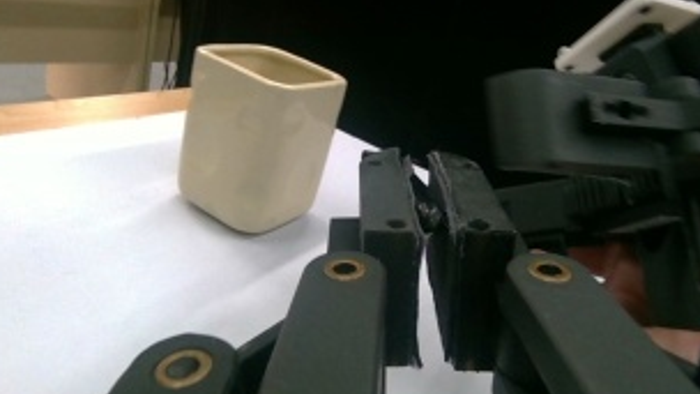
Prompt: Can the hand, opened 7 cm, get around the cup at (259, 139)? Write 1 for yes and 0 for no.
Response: 0

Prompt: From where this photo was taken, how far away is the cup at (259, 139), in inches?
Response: About 12.0 in.

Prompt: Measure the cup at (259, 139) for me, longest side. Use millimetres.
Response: About 136 mm.

